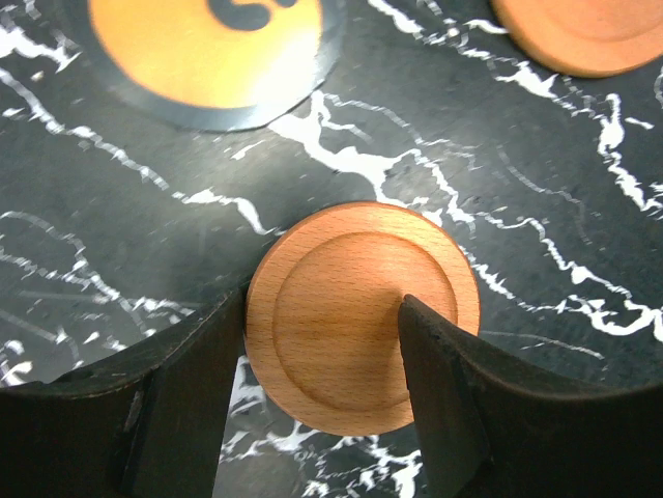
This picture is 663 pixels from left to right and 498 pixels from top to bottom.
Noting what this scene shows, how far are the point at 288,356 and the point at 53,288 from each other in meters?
0.087

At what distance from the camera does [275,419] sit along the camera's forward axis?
160 millimetres

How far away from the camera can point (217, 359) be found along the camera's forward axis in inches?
4.47

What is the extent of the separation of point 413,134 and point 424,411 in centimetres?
9.5

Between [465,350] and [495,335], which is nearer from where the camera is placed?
[465,350]

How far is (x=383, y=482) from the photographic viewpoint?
6.68 inches

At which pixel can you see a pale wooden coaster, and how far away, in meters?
(362, 316), 0.150 meters

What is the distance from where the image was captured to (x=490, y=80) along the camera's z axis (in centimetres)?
15.0

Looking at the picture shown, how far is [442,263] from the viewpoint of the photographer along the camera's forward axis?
5.79 inches

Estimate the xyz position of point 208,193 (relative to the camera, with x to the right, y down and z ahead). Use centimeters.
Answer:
(-4.1, -2.1, 14.4)

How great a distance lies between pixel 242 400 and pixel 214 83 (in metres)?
0.117

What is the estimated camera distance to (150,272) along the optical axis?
14.6cm

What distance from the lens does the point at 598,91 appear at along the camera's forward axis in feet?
0.509

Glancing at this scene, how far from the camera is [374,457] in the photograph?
0.167 meters

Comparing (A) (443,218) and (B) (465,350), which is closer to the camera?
(B) (465,350)

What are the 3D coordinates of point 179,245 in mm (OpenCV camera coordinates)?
(-52, -2, 146)

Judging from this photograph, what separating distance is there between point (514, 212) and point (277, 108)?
99 millimetres

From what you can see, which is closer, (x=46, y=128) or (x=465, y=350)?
(x=465, y=350)
